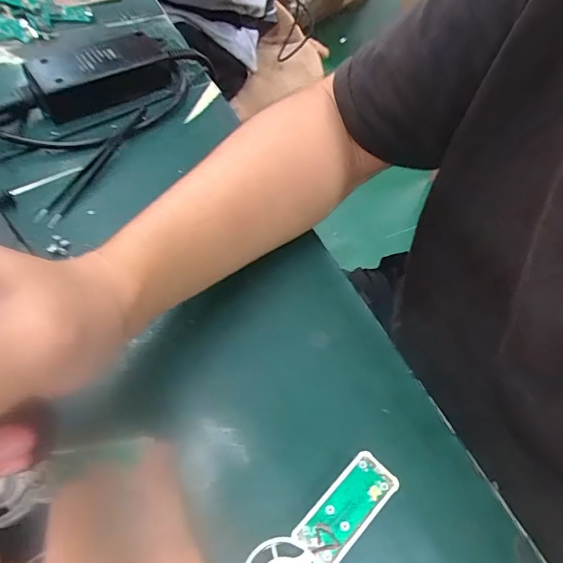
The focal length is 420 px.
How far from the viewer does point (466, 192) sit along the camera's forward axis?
0.28 metres

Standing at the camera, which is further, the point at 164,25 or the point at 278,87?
the point at 278,87

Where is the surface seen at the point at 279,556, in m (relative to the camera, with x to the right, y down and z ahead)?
(-0.001, 0.132, 0.203)

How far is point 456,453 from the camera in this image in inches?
9.64

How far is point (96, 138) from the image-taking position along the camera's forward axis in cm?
36.0

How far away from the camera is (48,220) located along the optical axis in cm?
31.6

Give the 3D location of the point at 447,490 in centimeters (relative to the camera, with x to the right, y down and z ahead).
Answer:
(9.2, 11.6, 23.4)

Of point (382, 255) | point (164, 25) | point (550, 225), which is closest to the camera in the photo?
point (550, 225)

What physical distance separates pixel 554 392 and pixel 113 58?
1.420 ft

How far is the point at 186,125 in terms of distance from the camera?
38.5 centimetres

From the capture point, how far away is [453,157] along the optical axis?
0.27m

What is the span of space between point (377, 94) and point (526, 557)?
279 mm

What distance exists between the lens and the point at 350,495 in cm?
21.8

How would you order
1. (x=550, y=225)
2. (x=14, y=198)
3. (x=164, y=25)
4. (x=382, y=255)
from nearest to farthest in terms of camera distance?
(x=550, y=225) < (x=14, y=198) < (x=164, y=25) < (x=382, y=255)

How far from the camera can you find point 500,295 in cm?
28.1

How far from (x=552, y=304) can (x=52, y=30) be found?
0.53 m

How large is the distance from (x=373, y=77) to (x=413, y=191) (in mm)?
245

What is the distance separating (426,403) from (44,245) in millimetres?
283

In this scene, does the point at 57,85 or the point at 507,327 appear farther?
the point at 57,85

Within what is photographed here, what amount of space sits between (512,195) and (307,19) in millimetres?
1714

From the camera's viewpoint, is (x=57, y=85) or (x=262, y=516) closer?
(x=262, y=516)

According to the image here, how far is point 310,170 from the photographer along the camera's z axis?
291 mm

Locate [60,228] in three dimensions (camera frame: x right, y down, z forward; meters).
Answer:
(-0.165, -0.040, 0.315)
